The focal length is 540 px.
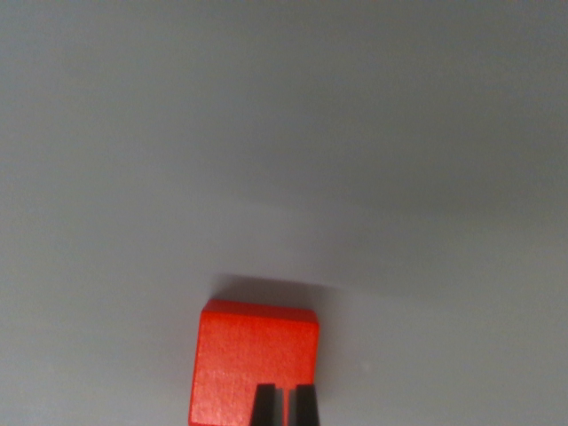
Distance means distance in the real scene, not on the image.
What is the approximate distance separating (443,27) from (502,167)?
59 mm

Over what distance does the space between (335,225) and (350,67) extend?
62 mm

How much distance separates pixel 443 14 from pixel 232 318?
0.461 ft

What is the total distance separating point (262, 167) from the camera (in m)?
0.213

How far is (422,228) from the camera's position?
0.711ft

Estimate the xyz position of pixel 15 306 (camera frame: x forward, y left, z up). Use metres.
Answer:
(0.215, 0.107, -0.034)

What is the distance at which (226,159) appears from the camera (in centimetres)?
21.3

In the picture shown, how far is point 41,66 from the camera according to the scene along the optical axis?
0.208 meters

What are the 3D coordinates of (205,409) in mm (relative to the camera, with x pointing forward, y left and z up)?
(199, 30, -70)

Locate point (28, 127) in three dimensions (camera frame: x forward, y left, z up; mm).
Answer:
(210, 99, 35)

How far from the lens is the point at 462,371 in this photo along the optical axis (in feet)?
0.726

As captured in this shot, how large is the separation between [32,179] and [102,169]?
27 mm

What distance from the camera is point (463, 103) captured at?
213 millimetres

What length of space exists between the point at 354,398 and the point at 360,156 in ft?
0.320

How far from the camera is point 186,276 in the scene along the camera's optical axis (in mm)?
216

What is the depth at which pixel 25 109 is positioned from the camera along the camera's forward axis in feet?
0.687

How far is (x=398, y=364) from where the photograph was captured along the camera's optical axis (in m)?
0.220
